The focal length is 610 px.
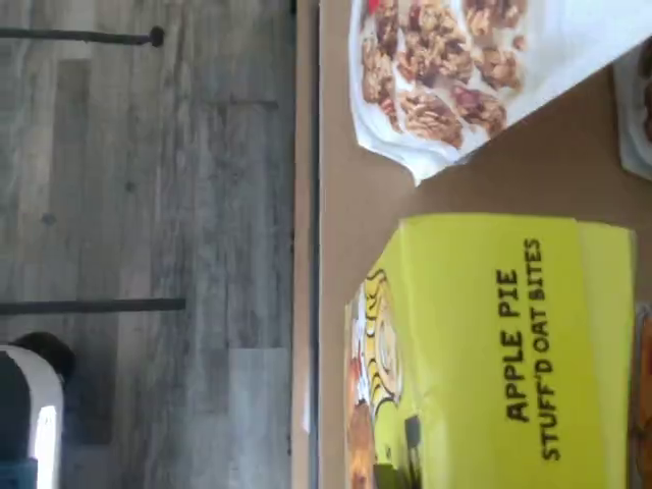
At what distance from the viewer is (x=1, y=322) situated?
950 mm

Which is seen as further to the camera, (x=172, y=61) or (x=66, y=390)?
(x=172, y=61)

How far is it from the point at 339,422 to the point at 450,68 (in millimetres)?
151

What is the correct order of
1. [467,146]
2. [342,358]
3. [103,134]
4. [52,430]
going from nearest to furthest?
1. [467,146]
2. [342,358]
3. [52,430]
4. [103,134]

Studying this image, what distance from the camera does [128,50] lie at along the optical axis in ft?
3.48

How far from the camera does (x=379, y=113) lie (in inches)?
10.29

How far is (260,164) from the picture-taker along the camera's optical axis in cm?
103.5

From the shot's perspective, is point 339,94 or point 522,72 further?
point 339,94

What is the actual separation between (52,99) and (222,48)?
29.6 centimetres

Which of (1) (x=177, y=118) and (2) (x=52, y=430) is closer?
(2) (x=52, y=430)

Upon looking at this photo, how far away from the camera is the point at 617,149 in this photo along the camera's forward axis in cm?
30.2

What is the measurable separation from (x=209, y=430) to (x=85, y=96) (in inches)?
23.12

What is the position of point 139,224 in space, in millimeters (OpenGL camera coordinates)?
(-317, 50, -997)

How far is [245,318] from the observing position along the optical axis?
0.98m

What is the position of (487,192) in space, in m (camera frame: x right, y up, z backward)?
(0.073, 0.030, -0.292)

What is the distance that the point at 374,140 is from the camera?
0.28 metres

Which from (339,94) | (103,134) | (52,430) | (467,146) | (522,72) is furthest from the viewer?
(103,134)

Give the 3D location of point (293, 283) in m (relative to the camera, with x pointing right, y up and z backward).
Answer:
(-0.066, -0.046, -0.997)

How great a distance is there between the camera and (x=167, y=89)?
1050 mm

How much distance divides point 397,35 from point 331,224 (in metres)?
0.09

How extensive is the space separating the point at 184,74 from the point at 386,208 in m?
0.87

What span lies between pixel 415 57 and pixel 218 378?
0.81m

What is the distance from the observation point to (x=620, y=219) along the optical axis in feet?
0.97
